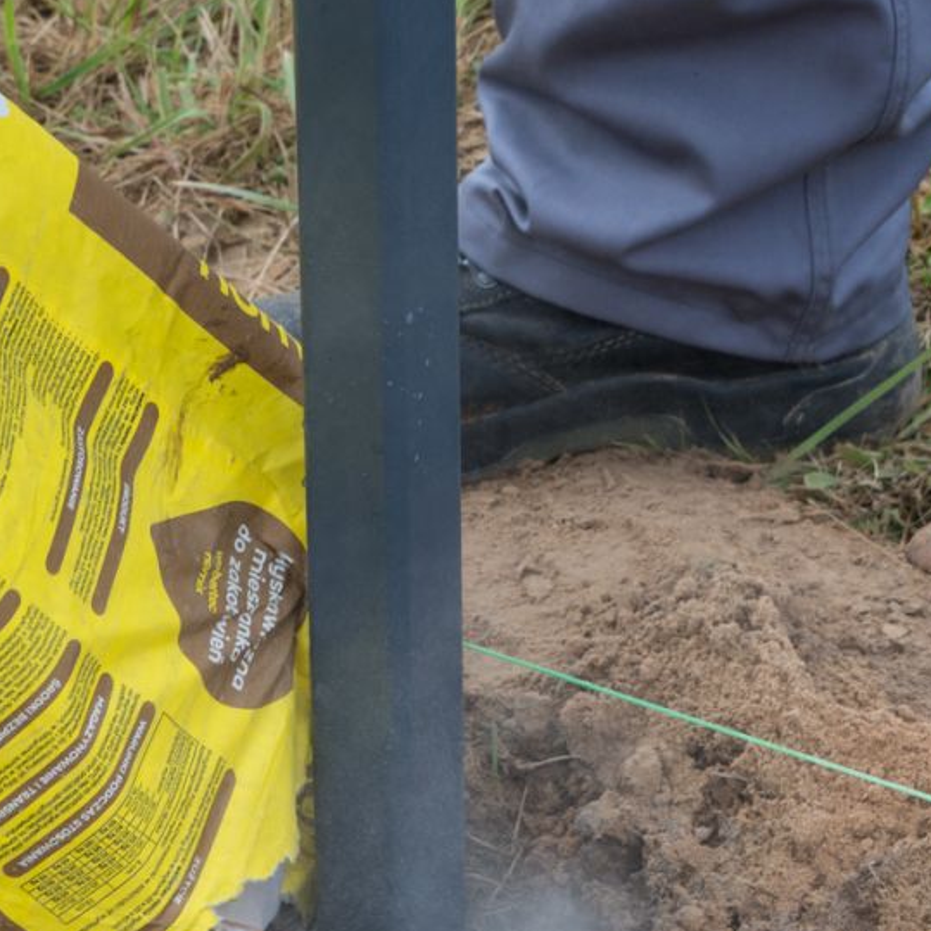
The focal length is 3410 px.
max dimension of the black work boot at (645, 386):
1.0 feet
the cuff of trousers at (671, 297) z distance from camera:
5.1 feet
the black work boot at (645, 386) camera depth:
5.2 feet
